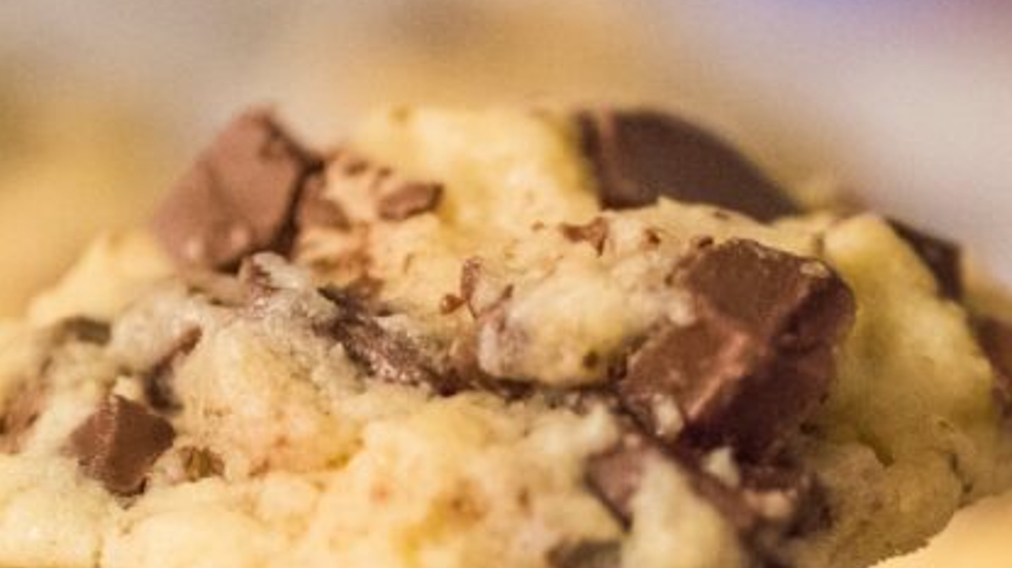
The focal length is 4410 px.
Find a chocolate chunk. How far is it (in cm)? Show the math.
Position in the image: (742, 349)
Edge pixels: (659, 435), (832, 266)
Apparent size = √((832 − 659)² + (435 − 266)²) = 242 px
Physical size ≈ 1.4 cm
Distance = focal length × physical size / apparent size = 4410 × 1.4 / 242 = 25.5 cm
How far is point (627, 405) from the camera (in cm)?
25.2
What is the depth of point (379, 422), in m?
0.253
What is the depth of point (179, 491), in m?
0.257
